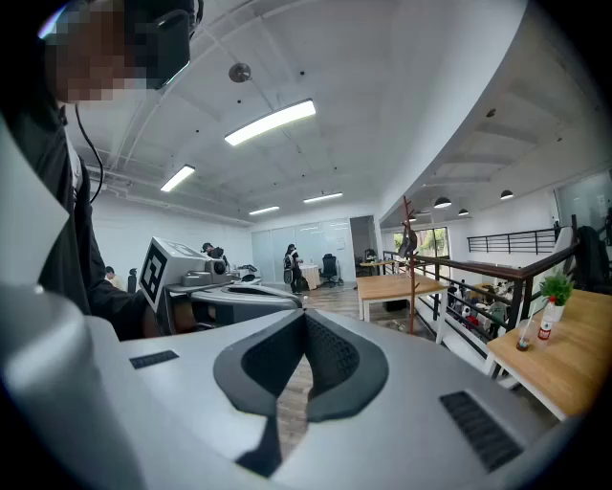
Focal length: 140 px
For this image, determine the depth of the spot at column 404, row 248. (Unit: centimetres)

115.1 centimetres

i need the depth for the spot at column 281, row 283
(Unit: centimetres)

555.8 centimetres

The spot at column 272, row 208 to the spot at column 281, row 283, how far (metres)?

2.908 metres

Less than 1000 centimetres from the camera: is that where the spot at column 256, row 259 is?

Yes

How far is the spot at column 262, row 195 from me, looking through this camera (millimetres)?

5023 millimetres

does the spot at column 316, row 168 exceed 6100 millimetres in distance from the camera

No

